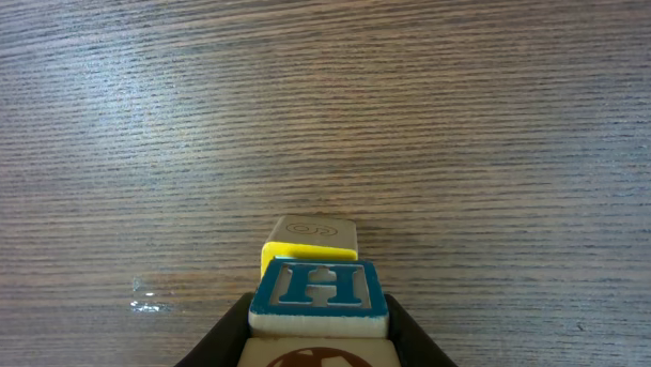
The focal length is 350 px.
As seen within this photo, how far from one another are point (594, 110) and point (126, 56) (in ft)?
0.569

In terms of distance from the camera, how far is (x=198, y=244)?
0.143 m

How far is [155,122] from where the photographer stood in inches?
5.29

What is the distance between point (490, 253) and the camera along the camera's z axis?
135 mm

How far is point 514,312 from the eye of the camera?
139 millimetres

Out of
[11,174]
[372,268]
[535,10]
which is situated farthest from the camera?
[11,174]

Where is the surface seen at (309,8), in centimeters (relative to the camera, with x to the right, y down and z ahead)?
(-0.6, -6.3, 12.3)

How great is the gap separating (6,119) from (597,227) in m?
0.237

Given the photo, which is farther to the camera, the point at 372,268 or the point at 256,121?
the point at 256,121

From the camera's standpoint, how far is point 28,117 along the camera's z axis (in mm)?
137

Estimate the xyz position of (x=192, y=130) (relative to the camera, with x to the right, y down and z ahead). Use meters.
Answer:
(-0.052, -0.021, 0.134)

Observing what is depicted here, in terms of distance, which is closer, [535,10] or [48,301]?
[535,10]

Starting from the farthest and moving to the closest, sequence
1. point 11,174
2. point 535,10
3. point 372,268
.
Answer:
point 11,174 → point 535,10 → point 372,268

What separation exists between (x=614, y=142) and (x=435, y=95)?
0.216 feet

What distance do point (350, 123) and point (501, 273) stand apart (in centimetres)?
8.3

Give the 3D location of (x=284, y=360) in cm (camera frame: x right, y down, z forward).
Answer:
(-0.8, 3.5, 6.9)

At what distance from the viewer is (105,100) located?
134 mm

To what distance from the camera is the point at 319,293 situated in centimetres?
8.4

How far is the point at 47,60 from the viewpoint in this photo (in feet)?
0.435

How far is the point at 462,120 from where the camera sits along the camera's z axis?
0.416ft

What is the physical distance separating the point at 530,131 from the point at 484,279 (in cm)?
5.9

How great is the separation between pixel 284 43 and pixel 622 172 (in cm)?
13.2
